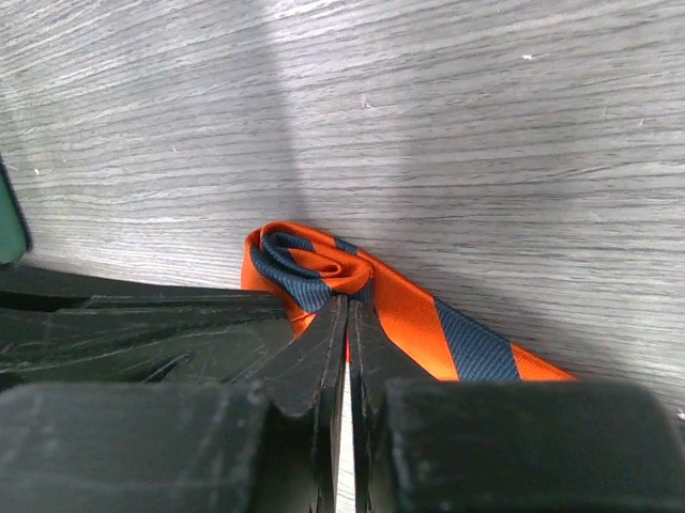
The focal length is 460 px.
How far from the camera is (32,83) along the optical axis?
0.762 feet

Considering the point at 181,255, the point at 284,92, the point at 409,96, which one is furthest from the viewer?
the point at 181,255

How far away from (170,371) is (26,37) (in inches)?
7.51

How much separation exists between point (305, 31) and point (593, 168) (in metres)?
0.090

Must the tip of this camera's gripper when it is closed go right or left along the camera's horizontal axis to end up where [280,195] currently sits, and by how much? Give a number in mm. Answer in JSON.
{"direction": "left", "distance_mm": 23}

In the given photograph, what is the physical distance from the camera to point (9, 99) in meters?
0.251

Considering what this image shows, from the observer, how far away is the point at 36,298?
0.361 ft

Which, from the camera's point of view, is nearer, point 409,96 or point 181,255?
point 409,96

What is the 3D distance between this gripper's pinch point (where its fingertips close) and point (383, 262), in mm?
21

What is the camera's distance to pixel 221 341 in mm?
136

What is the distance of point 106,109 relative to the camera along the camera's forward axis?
0.679ft

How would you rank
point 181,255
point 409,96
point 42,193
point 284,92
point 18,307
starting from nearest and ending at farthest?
point 18,307
point 409,96
point 284,92
point 181,255
point 42,193

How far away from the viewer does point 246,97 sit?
16.1 cm

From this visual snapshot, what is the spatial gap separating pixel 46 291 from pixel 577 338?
0.140m

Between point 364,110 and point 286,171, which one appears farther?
point 286,171

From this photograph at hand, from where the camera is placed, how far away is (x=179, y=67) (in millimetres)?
172

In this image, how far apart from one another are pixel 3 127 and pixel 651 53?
313 millimetres

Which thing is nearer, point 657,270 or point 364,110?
point 657,270

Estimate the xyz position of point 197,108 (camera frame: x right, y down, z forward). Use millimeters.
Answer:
(-55, -56, 176)

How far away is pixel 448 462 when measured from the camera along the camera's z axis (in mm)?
31

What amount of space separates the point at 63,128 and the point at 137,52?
0.079 metres

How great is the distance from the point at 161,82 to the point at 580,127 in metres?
0.151

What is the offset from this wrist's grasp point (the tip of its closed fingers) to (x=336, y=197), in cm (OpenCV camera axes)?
(-0.3, -3.7, 0.7)

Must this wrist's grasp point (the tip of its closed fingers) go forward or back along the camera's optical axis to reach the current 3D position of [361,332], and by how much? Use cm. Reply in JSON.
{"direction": "back", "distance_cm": 3.8}

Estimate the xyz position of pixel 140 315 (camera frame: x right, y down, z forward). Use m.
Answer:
(-0.052, 0.015, 0.120)

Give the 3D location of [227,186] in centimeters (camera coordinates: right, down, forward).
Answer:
(-4.5, -2.8, 18.4)

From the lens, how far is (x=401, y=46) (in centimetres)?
12.4
